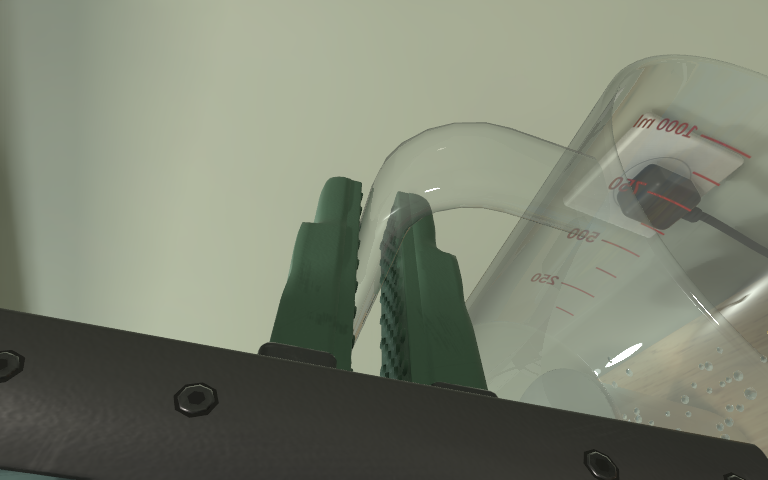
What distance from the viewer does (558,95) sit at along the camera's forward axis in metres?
0.311

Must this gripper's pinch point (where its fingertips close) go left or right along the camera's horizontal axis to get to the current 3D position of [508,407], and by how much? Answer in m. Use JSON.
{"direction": "right", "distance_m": 0.021}

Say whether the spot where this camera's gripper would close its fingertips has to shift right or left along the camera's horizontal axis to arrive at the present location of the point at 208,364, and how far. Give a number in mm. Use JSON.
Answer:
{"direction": "left", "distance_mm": 18}

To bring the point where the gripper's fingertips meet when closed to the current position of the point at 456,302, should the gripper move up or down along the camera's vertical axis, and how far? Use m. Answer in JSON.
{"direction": "down", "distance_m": 0.021}

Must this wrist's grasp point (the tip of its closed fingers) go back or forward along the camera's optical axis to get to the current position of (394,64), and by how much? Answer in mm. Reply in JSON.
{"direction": "forward", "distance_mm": 146}

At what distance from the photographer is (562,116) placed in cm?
32.2

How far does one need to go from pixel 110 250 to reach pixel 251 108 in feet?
0.662

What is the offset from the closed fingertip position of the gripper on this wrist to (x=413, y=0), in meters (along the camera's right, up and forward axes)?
(0.020, 0.121, 0.118)

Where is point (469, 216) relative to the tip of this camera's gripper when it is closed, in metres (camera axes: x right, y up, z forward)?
(0.069, 0.010, 0.236)

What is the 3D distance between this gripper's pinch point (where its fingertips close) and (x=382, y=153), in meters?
0.200

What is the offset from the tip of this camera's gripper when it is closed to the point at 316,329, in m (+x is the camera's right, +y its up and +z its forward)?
(-0.008, -0.024, -0.063)

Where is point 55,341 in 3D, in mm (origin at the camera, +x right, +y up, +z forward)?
(-38, -12, 58)

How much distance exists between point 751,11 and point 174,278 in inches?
17.86

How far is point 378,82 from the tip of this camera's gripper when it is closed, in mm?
178

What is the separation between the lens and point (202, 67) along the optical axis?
30.2cm

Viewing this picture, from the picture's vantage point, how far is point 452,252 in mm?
420

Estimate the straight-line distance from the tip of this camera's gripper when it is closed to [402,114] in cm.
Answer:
18.6

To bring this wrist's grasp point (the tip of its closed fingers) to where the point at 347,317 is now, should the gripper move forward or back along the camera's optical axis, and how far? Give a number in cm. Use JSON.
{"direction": "back", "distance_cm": 5.7}

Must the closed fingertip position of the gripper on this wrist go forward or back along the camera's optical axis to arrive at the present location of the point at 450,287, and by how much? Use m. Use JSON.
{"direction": "back", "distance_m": 0.041}

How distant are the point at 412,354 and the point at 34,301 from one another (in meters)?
0.519
